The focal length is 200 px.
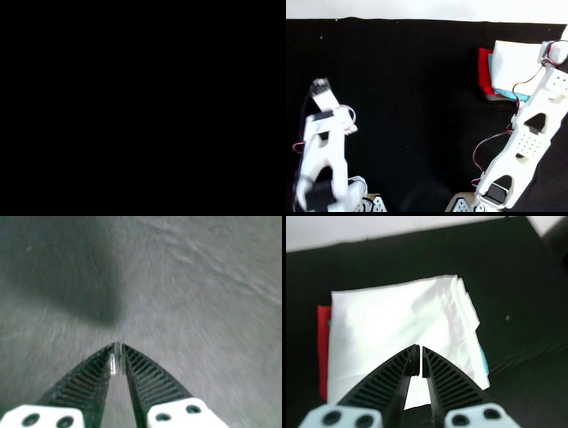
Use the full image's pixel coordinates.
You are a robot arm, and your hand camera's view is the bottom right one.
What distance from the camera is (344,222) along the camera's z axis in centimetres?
36.7

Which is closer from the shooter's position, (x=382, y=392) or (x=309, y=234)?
(x=382, y=392)

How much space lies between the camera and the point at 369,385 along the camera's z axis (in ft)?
0.31

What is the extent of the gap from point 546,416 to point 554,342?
12.0 centimetres

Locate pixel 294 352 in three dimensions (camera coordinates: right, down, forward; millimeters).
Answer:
(-198, 52, 305)

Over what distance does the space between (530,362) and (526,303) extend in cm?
10.5

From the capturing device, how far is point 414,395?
0.29 meters

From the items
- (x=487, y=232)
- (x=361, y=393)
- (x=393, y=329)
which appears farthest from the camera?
(x=487, y=232)

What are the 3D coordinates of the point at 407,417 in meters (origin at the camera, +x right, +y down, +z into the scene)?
(-0.025, 0.140, 0.285)

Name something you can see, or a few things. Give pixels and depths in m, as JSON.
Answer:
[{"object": "white shirt", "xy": [400, 322], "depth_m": 0.324}]

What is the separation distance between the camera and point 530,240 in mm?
420

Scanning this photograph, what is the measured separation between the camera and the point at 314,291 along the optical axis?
13.45 inches

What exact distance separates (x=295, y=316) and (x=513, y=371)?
360 mm

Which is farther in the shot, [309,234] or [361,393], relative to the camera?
[309,234]

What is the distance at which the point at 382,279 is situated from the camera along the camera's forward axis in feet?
1.18

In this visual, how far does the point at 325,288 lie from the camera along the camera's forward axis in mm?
345

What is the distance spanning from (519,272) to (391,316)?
10.24 inches

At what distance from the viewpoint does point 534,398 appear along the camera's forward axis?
308 millimetres
